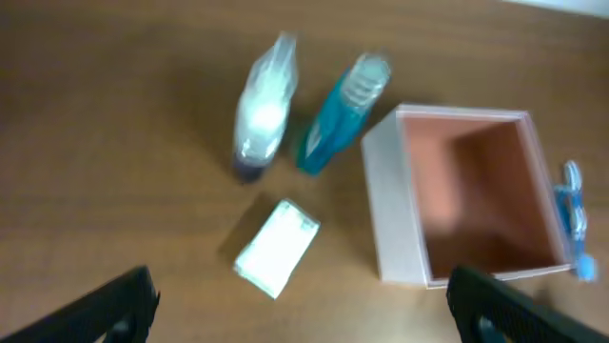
How far is the container located at column 463, row 205 from where the fingertips are? Spell it out.
Answer: Forty-one centimetres.
